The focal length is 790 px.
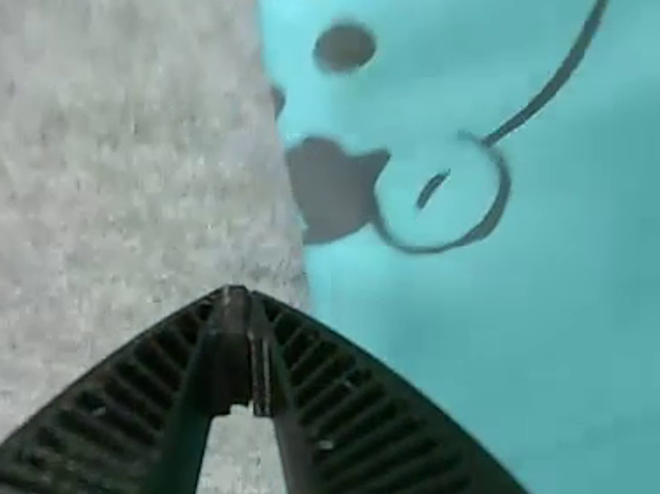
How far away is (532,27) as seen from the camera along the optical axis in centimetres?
17.3

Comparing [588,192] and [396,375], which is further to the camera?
[588,192]

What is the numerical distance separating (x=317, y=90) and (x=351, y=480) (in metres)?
0.105

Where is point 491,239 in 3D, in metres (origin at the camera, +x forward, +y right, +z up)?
(0.190, 0.038, 0.002)

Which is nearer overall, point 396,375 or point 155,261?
point 396,375

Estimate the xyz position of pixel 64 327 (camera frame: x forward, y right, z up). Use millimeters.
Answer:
(194, -65, -20)

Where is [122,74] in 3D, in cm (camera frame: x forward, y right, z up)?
(17.1, -4.6, 3.8)

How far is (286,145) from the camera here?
7.12 inches

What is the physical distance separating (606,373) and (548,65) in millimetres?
78

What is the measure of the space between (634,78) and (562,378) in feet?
0.245

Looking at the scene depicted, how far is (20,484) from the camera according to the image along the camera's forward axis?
89 mm

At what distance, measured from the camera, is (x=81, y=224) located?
0.606 feet

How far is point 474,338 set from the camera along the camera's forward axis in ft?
0.649

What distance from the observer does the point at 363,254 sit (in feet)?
0.627

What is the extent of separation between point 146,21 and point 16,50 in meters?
0.029

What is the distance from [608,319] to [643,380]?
0.019 meters

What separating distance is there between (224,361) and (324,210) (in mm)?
71

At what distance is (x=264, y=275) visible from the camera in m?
0.192

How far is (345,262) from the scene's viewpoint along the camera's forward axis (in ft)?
0.630

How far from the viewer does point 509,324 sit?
7.75 inches

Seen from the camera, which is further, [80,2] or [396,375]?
[80,2]
